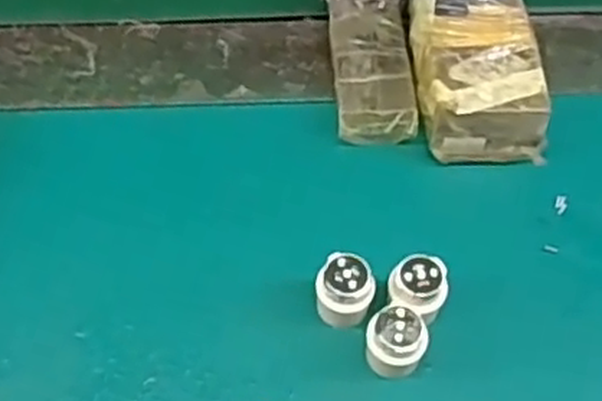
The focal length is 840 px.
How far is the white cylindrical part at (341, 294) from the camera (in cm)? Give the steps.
Edges: (345, 252), (345, 328)
Physical span: about 2.8 cm
Span in the image = 328 - 252 = 76 px
Depth = focal length * physical span / span in the image = 840 * 2.8 / 76 = 30.9 cm
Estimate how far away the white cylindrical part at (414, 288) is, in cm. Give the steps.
Edges: (426, 254), (426, 323)
Physical span: about 2.6 cm
Span in the image = 323 - 254 = 69 px
Depth = focal length * physical span / span in the image = 840 * 2.6 / 69 = 31.7 cm
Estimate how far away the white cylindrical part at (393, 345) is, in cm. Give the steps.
Edges: (396, 304), (396, 378)
Physical span: about 2.7 cm
Span in the image = 378 - 304 = 74 px
Depth = focal length * physical span / span in the image = 840 * 2.7 / 74 = 30.6 cm
